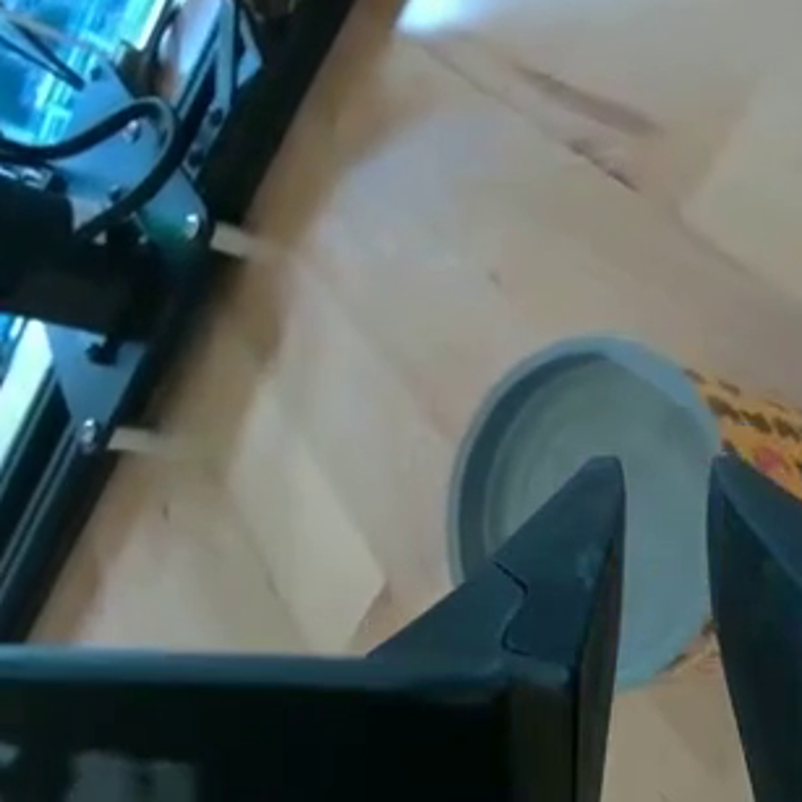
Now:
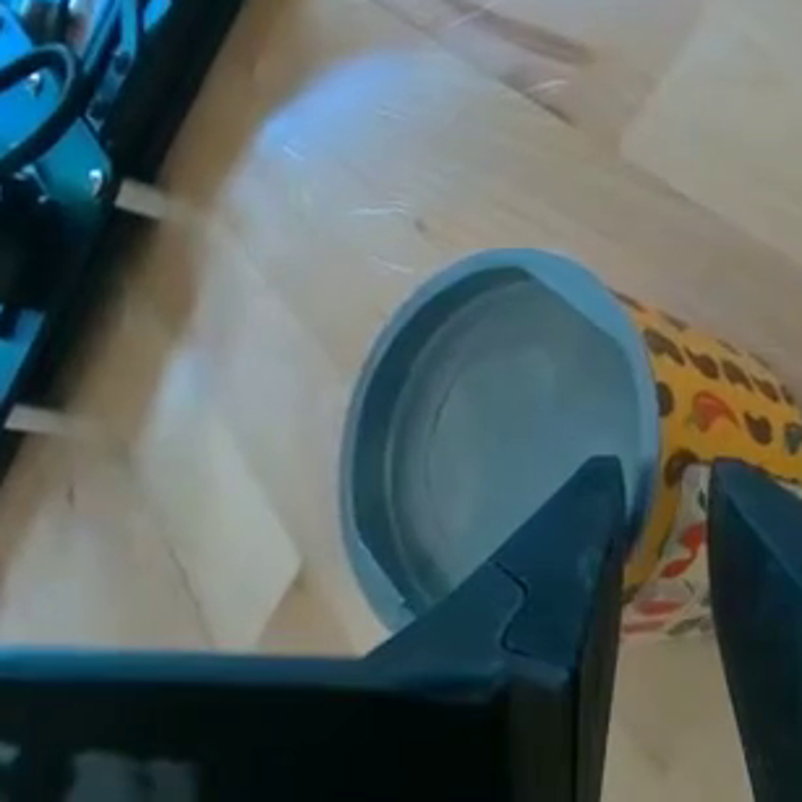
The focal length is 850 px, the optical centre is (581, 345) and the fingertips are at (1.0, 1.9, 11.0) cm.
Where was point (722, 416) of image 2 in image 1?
[777, 466]
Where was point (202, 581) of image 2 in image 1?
[291, 592]
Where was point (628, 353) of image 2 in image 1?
[699, 422]
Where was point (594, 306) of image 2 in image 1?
[667, 382]
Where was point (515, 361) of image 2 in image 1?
[598, 424]
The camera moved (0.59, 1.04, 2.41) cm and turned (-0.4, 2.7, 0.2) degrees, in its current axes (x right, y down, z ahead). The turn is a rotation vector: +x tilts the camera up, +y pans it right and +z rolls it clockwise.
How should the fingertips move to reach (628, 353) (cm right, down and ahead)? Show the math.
Match in image 1: (699, 422)
Lens distortion: small
With the camera's turn undone = (699, 422) rotated by (0.4, -2.7, -0.2) degrees = (659, 415)
Disparity in y = 415 - 353 = 62 px
Pixels from centre = 415 - 345 = 70 px
Depth = (focal length × move down - pixels from centre × move ahead) / disparity = (850 × 1.04 - 70 × 2.41) / 62 = (884 - 168.7) / 62 = 715.3 / 62 = 11.5 cm
Right of the camera = (x - centre x) × depth / focal length = (628 - 581) × 11.5 / 850 = 0.6 cm
Down from the camera = (y - centre y) × depth / focal length = (353 - 345) × 11.5 / 850 = 0.1 cm
Offset = (right, down, depth) - fingertips = (0.6, 0.1, 11.5) - (1.0, 1.9, 11.0) = (-0.4, -1.8, 0.5) cm
Would the fingertips close on that exact spot? maybe
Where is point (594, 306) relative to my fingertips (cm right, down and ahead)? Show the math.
Match in image 1: (667, 382)
Lens distortion: small
With the camera's turn undone = (667, 382) rotated by (0.4, -2.7, -0.2) degrees = (627, 376)
Disparity in y = 376 - 306 = 70 px
Pixels from centre = 376 - 345 = 31 px
Depth = (focal length × move down - pixels from centre × move ahead) / disparity = (850 × 1.04 - 31 × 2.41) / 70 = (884 - 74.71) / 70 = 809.29 / 70 = 11.6 cm
Right of the camera = (x - centre x) × depth / focal length = (594 - 581) × 11.6 / 850 = 0.2 cm
Down from the camera = (y - centre y) × depth / focal length = (306 - 345) × 11.6 / 850 = -0.5 cm
Offset = (right, down, depth) - fingertips = (0.2, -0.5, 11.6) - (1.0, 1.9, 11.0) = (-0.8, -2.4, 0.6) cm
Would the fingertips close on that exact spot? no
